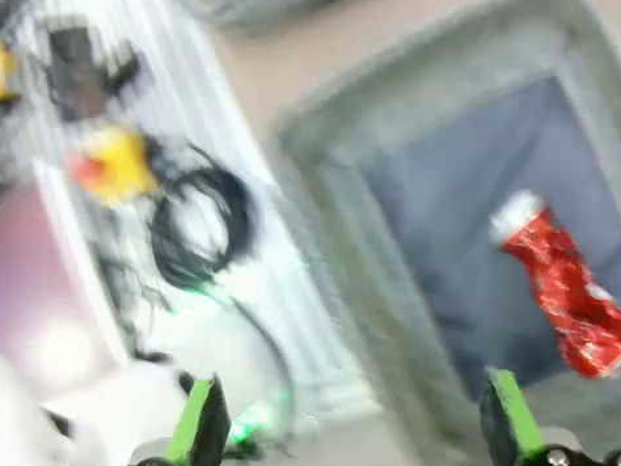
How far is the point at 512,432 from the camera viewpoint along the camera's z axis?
0.098 m

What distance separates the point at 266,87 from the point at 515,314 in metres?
0.270

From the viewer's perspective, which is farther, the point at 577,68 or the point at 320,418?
the point at 320,418

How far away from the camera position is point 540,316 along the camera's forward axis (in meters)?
0.319

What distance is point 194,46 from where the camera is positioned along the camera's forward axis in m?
0.567

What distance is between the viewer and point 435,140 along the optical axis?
0.334 metres

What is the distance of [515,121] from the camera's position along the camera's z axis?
0.308 meters

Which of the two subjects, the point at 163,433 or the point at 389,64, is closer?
the point at 389,64

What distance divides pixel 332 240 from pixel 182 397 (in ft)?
0.752

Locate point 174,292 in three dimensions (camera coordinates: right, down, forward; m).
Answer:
(-0.179, 0.077, 0.606)

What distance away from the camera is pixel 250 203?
1.852ft

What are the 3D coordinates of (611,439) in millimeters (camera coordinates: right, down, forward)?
(201, 137, 251)

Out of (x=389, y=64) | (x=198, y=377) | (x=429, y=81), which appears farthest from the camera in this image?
(x=198, y=377)

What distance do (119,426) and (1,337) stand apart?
44.3 centimetres

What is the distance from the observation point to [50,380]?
63.6 cm

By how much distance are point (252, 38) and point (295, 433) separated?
471 millimetres

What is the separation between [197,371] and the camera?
0.475m

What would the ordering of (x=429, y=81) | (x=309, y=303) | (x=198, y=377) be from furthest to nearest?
(x=309, y=303) → (x=198, y=377) → (x=429, y=81)

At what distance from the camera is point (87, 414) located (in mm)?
360

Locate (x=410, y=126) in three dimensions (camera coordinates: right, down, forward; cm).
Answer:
(7.3, -7.9, 33.8)

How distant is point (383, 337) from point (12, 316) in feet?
2.029

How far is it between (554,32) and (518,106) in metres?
0.061

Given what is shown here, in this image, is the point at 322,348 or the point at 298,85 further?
the point at 322,348
